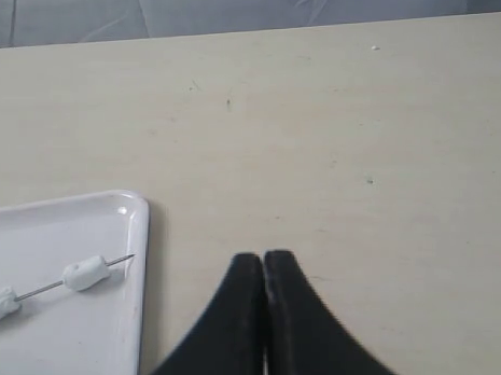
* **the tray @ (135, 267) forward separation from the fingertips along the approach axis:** 22 cm
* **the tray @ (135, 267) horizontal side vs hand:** left
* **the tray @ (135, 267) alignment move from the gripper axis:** left by 8 cm, down by 13 cm
